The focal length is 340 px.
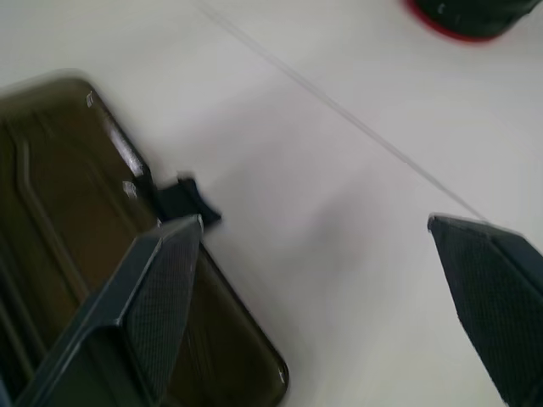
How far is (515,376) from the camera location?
0.214ft

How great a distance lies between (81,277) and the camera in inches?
5.79

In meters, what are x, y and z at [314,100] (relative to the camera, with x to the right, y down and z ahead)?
(0.034, -0.074, 0.240)

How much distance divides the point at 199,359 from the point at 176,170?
3.83 inches

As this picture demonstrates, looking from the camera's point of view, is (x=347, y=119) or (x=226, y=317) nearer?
(x=226, y=317)

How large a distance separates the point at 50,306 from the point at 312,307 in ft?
0.38

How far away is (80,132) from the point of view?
0.18 metres

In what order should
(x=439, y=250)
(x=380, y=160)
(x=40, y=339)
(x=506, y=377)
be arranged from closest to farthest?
(x=506, y=377) < (x=439, y=250) < (x=40, y=339) < (x=380, y=160)

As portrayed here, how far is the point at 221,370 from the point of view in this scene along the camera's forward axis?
5.50 inches

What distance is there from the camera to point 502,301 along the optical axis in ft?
0.23

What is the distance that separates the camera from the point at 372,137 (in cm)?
23.3

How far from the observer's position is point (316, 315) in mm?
157

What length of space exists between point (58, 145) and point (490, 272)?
0.645 feet

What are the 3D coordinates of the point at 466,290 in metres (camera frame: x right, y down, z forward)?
(0.049, 0.022, 0.082)

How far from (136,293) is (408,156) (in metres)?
0.21

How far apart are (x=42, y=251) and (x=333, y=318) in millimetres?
137

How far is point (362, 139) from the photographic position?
0.23m

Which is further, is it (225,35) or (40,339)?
(225,35)

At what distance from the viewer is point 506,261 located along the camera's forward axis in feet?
0.22

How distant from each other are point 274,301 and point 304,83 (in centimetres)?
16.2

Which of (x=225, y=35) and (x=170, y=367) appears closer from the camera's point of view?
(x=170, y=367)

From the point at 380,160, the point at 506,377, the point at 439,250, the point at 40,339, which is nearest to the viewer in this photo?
the point at 506,377

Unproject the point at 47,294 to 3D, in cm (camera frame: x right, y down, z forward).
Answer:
(-9.4, 3.9, 14.2)
